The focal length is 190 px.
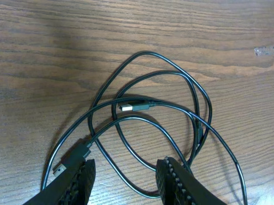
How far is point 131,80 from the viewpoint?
22.8 centimetres

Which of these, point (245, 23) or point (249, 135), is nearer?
point (249, 135)

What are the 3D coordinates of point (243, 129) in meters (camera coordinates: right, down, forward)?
(0.163, 0.042, 0.292)

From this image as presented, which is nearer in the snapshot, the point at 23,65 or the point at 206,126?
the point at 23,65

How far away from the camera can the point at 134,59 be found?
0.23 m

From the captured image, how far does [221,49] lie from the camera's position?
302 millimetres

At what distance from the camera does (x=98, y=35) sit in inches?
8.64

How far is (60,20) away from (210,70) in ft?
0.71

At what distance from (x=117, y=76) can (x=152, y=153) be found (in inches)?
3.99

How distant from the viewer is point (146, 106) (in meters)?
0.21

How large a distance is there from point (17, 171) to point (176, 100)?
196 millimetres

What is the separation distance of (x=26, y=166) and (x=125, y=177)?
0.332 ft

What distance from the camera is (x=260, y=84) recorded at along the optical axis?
1.069 feet

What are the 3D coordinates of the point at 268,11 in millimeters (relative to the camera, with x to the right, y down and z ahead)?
(257, -179, 375)

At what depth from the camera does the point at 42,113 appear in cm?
18.1

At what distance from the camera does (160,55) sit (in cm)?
24.7

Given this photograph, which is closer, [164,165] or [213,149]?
[164,165]

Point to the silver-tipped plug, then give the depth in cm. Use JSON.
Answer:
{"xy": [133, 106], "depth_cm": 20.8}
